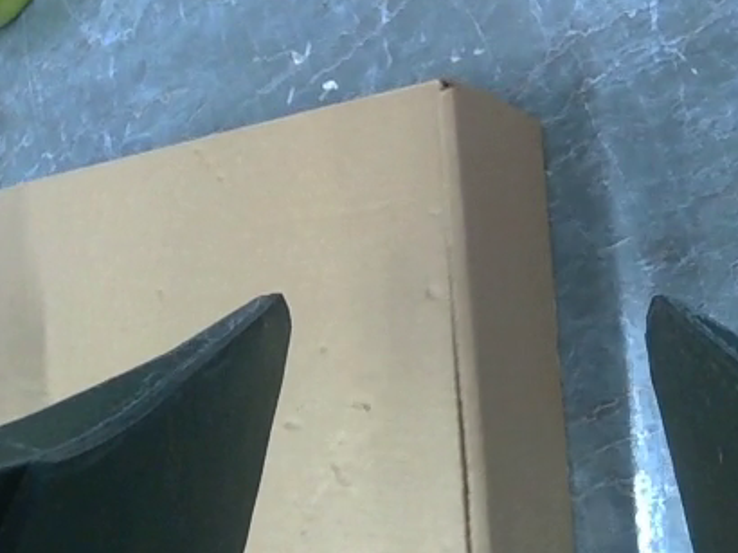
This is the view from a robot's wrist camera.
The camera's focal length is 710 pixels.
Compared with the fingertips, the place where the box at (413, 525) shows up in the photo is lower.
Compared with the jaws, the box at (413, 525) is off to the left.
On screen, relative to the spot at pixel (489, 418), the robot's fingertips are higher.
